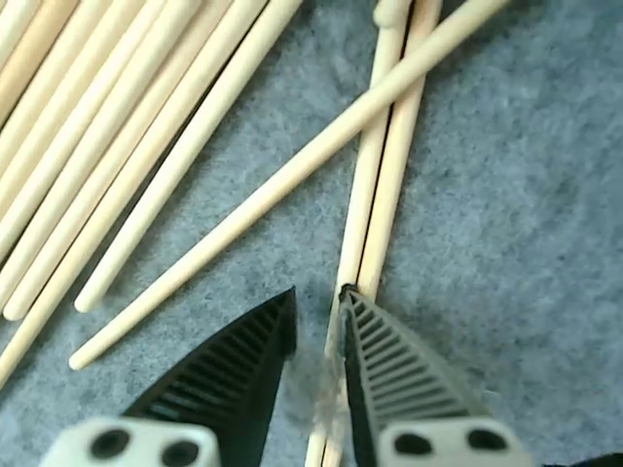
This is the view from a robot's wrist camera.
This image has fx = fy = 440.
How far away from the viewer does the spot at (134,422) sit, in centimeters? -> Approximately 7.8 centimeters.
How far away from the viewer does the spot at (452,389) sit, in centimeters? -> Approximately 8.7 centimeters.
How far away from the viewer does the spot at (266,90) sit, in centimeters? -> Approximately 10.5 centimeters.
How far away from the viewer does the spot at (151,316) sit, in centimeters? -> Approximately 13.5 centimeters.
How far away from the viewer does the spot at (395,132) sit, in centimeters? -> Approximately 10.4 centimeters.
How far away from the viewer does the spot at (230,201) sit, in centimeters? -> Approximately 11.7 centimeters.
